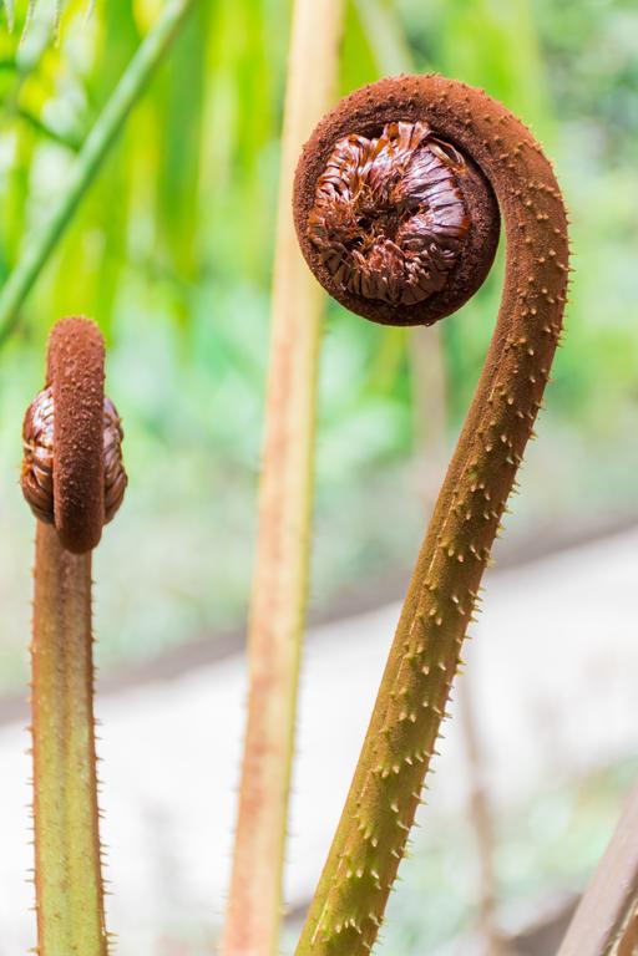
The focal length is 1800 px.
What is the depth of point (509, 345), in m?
0.470
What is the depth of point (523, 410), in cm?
47.2
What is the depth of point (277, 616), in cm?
67.0
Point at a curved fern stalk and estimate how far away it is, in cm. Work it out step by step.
Position in the image: (66, 632)
Edges: (66, 951), (71, 319)
Span in the image = √((71 − 66)² + (951 − 319)²) = 632 px
Actual span ≈ 18.5 cm
Depth = focal length × actual span / span in the image = 1800 × 18.5 / 632 = 52.7 cm
